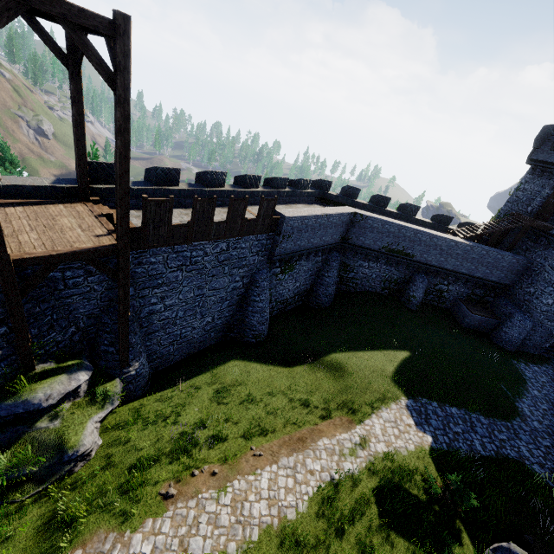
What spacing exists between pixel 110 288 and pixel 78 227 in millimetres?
2670

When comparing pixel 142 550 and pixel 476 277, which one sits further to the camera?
pixel 476 277

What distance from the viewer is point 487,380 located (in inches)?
743

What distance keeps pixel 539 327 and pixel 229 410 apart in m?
26.5

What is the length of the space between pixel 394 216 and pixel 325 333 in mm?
13181

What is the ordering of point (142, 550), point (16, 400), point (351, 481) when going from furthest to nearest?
point (351, 481)
point (16, 400)
point (142, 550)

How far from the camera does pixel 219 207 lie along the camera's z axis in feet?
55.8

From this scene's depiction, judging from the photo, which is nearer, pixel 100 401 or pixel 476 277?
pixel 100 401

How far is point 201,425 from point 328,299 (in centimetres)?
1483

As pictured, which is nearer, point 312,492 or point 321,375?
point 312,492

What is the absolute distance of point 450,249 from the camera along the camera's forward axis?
23156 millimetres

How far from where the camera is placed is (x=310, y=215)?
17406 millimetres

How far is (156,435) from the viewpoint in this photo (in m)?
11.4

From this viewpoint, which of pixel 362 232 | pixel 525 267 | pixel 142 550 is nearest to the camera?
pixel 142 550

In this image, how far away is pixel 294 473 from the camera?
10.7 metres

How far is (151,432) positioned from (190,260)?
7.53m

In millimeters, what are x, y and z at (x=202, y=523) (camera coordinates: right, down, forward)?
(-2355, 7745, 8711)

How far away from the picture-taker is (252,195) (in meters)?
18.6

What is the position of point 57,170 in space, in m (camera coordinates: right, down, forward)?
(-62.43, -30.17, 78.81)

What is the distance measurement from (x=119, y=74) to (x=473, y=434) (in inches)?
826

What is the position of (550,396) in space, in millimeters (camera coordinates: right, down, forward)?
(19226, 8379, 19500)

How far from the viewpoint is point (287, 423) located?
13414mm

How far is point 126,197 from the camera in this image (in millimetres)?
8477
